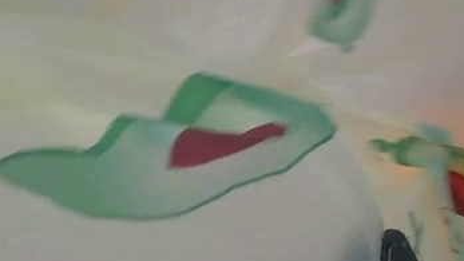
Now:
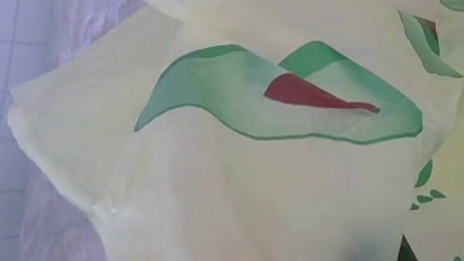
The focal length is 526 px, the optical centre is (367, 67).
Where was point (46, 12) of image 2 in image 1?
out of view
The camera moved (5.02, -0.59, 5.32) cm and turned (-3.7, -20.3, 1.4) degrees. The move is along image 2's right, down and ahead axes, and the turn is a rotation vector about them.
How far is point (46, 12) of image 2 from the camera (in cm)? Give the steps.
Same point in image 1: out of view, so can't triangulate
Estimated depth: about 75.2 cm
